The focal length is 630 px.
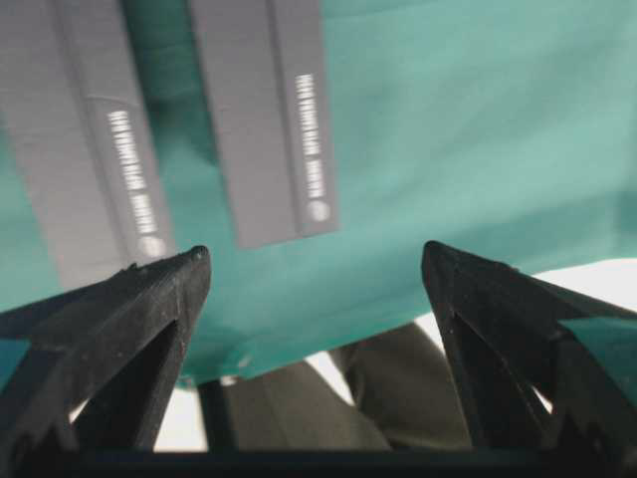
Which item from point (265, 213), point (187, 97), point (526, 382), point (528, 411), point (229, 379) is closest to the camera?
point (526, 382)

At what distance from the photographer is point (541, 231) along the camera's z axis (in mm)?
488

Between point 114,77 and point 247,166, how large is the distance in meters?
0.071

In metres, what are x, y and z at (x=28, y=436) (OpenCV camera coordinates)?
(-0.039, 0.028, 0.087)

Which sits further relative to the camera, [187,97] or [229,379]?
[229,379]

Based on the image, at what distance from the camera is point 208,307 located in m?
0.432

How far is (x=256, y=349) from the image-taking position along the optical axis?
455mm

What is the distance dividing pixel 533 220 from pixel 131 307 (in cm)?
41.7

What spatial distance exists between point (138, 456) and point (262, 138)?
0.696 feet

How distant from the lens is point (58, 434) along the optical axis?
0.299 ft

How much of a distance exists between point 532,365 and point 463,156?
0.348m

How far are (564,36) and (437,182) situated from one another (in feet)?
0.402

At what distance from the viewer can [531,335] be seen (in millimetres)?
99

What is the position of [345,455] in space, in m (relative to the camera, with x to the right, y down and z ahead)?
(0.005, 0.028, 0.080)

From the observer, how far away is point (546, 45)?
1.325ft

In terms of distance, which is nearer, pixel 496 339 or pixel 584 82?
pixel 496 339

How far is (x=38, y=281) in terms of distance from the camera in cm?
38.7

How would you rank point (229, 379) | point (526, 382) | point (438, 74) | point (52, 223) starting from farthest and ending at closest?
1. point (229, 379)
2. point (438, 74)
3. point (52, 223)
4. point (526, 382)

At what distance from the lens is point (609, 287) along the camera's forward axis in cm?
54.3

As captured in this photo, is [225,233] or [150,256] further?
[225,233]

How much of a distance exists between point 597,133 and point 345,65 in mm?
205

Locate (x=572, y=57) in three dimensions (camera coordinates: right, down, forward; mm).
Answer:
(173, -116, 414)

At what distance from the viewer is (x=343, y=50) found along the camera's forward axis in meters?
0.366
